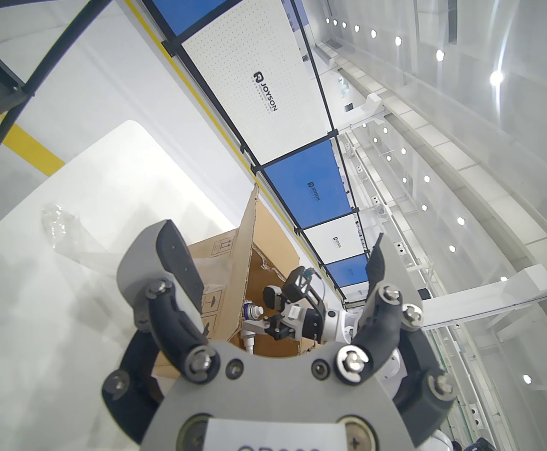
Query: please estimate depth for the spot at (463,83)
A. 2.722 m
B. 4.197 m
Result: B. 4.197 m
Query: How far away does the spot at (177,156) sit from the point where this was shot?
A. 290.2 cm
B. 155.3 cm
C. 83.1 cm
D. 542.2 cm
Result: B. 155.3 cm
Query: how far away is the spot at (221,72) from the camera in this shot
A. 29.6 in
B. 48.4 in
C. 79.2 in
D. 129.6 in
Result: C. 79.2 in
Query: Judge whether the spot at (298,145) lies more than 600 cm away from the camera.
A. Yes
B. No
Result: B. No
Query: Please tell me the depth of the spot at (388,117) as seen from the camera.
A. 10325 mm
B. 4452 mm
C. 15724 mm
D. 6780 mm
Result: D. 6780 mm
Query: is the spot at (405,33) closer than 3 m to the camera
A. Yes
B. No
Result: B. No
